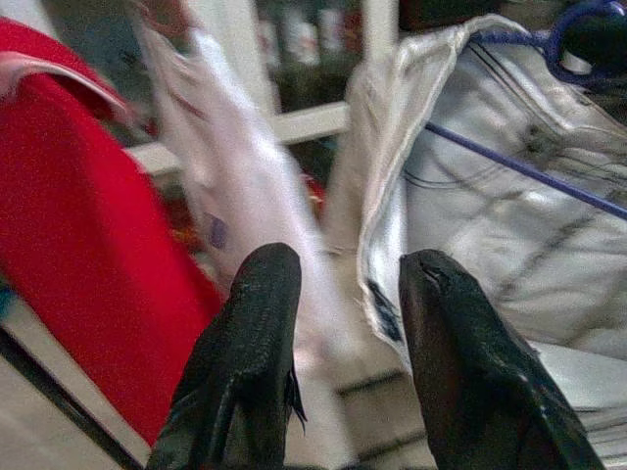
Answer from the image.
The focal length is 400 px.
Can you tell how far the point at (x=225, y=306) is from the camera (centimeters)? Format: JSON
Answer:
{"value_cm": 7.2}
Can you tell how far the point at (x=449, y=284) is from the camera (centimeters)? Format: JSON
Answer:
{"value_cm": 7.5}
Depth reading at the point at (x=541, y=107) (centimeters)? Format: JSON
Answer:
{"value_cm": 32.1}
